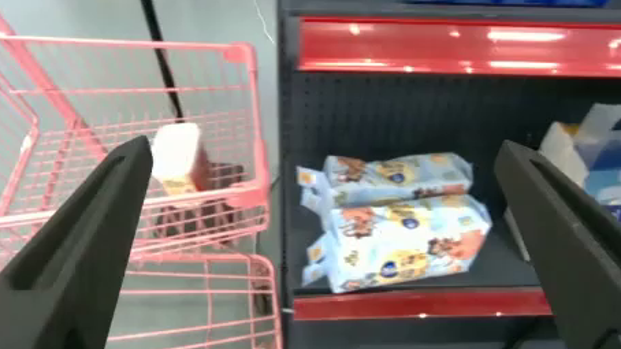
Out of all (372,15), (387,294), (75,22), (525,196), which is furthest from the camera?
(75,22)

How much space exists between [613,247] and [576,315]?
16mm

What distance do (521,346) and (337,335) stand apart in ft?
1.347

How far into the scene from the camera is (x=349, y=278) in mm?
608

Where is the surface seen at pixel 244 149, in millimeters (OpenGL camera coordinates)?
(-230, 84, -1555)

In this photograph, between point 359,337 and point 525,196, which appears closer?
point 525,196

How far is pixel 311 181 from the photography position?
679 mm

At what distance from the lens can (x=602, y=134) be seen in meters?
0.569

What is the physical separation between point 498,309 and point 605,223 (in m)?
0.642

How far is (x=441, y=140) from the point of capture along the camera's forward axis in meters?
0.840

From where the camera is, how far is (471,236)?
609 millimetres

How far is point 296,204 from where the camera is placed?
771 mm

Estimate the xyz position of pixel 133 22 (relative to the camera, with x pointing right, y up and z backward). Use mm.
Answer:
(-876, 749, -2201)

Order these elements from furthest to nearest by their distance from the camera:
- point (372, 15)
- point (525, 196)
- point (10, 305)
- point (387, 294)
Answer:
point (387, 294) → point (372, 15) → point (525, 196) → point (10, 305)

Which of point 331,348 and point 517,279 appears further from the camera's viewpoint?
point 331,348

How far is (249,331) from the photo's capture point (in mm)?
1087

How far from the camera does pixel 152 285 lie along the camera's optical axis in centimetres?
115.0

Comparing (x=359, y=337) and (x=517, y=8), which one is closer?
(x=517, y=8)

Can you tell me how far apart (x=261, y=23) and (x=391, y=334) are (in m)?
1.668

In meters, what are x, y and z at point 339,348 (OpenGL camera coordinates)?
(0.063, -0.382, -0.998)

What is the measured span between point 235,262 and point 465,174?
73.4cm

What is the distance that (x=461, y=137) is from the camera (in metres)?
0.838

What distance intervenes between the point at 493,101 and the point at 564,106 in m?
0.130
